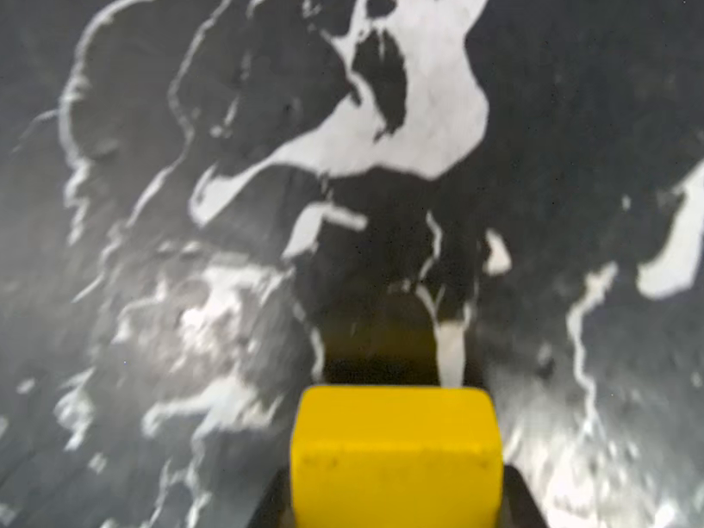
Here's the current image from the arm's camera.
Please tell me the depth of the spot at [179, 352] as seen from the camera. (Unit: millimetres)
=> 104 mm
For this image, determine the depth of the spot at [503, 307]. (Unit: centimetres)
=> 9.6 cm
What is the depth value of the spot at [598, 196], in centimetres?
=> 8.9 cm
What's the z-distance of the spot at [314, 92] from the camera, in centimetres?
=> 8.8 cm
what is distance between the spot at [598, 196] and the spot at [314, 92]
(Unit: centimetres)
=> 4.7 cm
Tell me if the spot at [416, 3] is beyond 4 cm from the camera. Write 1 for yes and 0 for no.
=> 1
